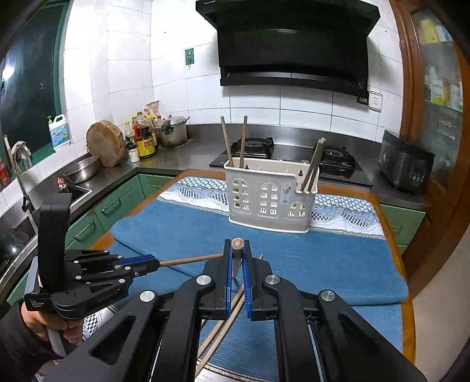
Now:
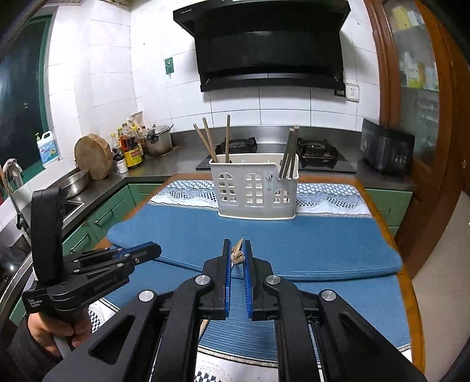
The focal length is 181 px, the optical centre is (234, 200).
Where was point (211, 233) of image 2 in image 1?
[219, 240]
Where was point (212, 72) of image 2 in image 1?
[233, 66]
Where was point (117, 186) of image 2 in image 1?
[127, 175]
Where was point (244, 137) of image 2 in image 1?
[261, 136]
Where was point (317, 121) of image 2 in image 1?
[337, 127]
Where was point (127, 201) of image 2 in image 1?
[136, 191]
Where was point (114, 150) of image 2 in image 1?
[126, 138]
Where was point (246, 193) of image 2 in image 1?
[261, 203]
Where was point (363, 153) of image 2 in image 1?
[381, 166]
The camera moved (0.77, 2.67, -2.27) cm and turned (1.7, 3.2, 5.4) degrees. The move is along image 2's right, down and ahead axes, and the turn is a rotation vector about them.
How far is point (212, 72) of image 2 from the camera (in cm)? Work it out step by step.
Same point in image 1: (233, 66)
Lens distortion: too large to triangulate
Depth by eye ≈ 90.6 cm
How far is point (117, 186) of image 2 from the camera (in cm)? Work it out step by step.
Same point in image 1: (127, 175)
Lens distortion: too large to triangulate
Depth by eye ≈ 84.2 cm
